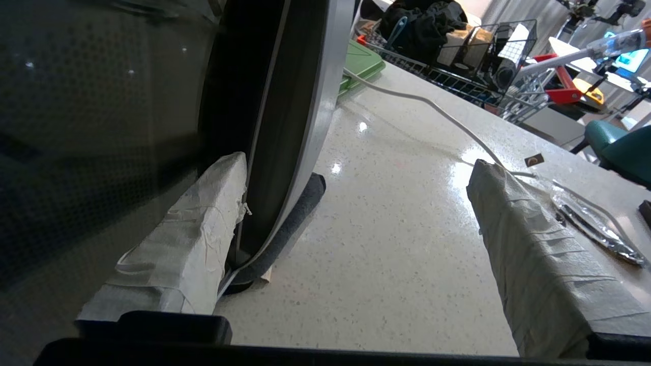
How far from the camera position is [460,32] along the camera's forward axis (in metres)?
1.09

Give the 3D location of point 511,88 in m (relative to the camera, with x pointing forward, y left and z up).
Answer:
(1.097, -0.629, 0.325)

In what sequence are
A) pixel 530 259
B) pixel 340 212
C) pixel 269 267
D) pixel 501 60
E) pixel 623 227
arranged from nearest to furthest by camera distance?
pixel 530 259
pixel 269 267
pixel 340 212
pixel 623 227
pixel 501 60

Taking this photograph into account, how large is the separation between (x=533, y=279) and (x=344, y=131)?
0.44 m

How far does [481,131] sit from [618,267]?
0.29 meters

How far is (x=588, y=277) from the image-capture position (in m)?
0.08

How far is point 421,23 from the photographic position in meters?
1.07

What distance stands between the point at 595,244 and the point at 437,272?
12.53 inches

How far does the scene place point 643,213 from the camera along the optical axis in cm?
60.0

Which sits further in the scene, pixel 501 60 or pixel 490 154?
pixel 501 60

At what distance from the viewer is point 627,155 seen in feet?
4.95

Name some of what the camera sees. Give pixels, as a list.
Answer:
- handle [324, 101]

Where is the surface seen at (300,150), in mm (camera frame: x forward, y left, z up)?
(149, 12, 15)

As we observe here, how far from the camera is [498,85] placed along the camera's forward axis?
106.8cm

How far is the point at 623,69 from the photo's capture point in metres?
2.15

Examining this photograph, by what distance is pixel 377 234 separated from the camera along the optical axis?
371 mm

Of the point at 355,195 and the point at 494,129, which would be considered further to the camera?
the point at 494,129

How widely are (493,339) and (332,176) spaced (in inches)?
9.82
